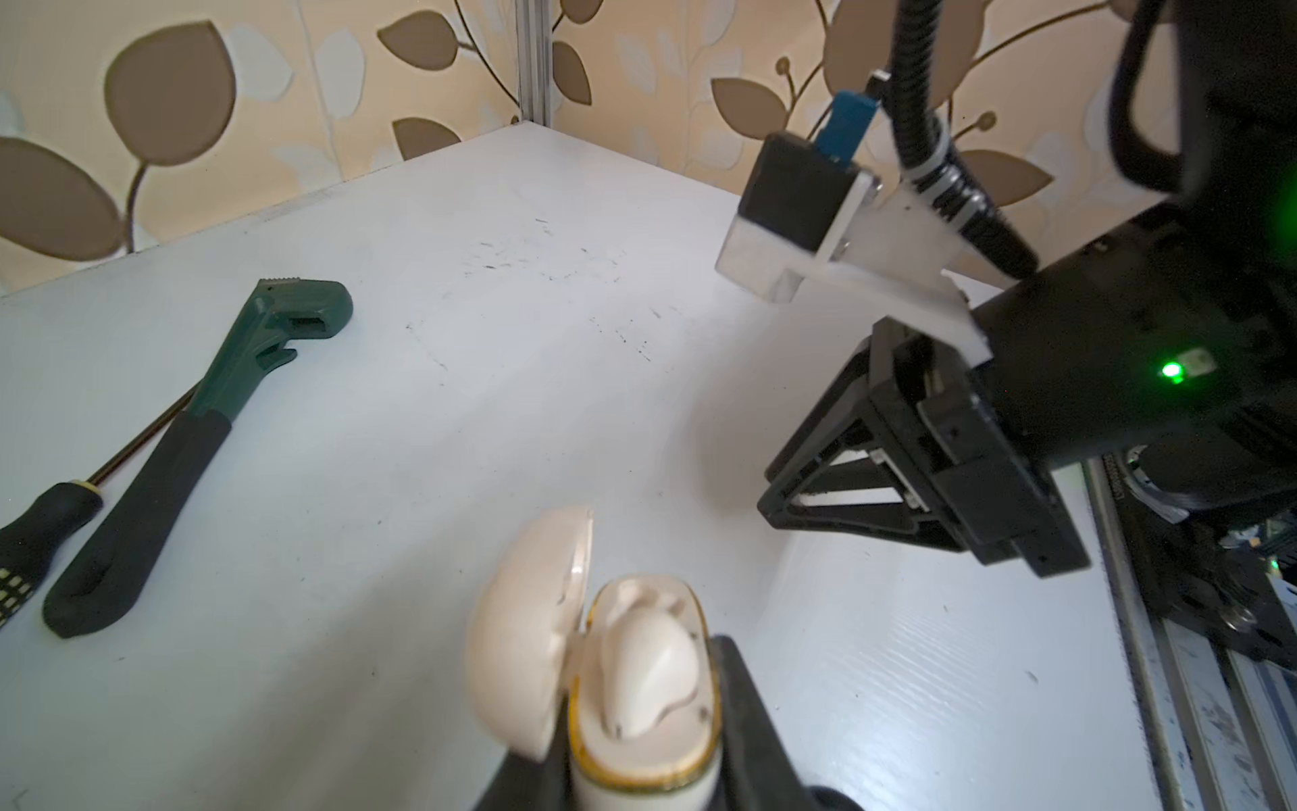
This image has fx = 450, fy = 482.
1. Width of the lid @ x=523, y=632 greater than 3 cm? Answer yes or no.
No
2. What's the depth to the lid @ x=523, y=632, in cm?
Approximately 7.0 cm
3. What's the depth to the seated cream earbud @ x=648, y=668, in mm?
Approximately 64 mm
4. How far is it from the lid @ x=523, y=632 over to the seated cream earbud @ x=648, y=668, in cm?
Approximately 2.1 cm
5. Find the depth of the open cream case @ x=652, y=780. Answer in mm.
Approximately 58 mm
